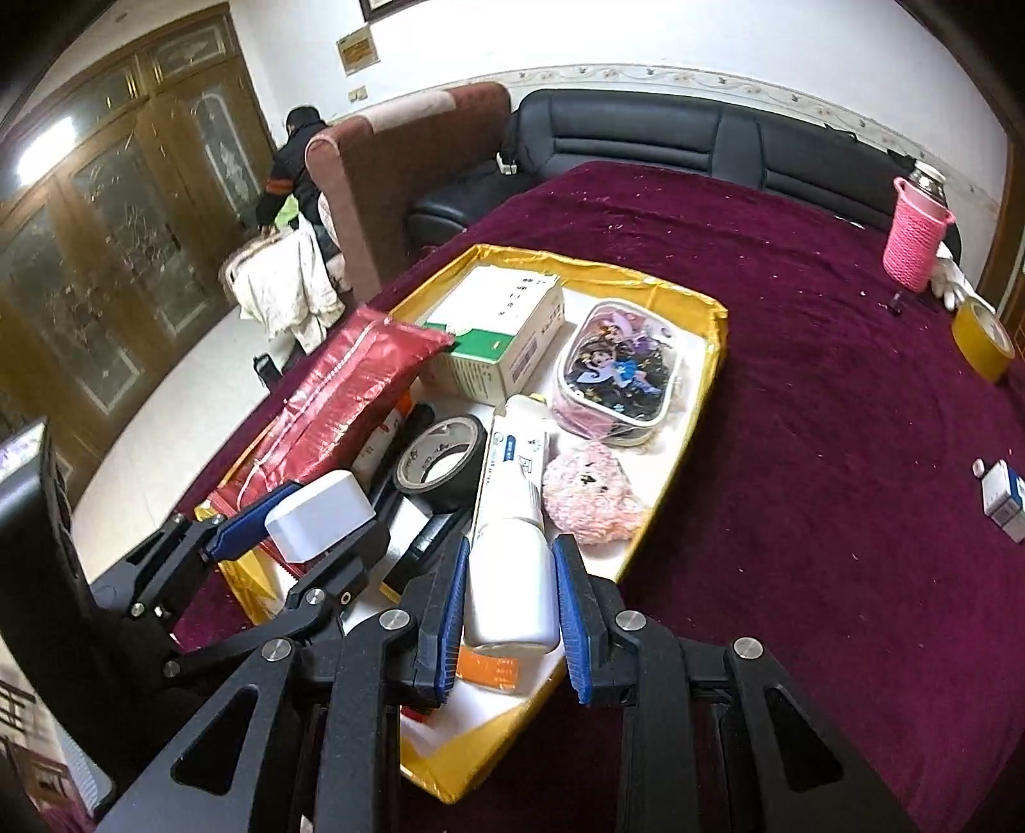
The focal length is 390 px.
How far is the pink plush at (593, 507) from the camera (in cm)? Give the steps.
Actual span ≈ 4.9 cm
Endpoints: (563, 453), (612, 540)
Apparent span = √((612 - 563)² + (540 - 453)²) = 100 px
Distance from the camera = focal length · actual span / apparent span = 390 · 4.9 / 100 = 19.1 cm
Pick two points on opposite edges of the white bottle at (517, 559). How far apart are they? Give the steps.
Actual span ≈ 2.4 cm
Endpoints: (469, 559), (553, 559)
Apparent span = 553 - 469 = 84 px
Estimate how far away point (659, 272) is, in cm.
33.2
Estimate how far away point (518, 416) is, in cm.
20.7
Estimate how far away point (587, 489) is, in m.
0.179
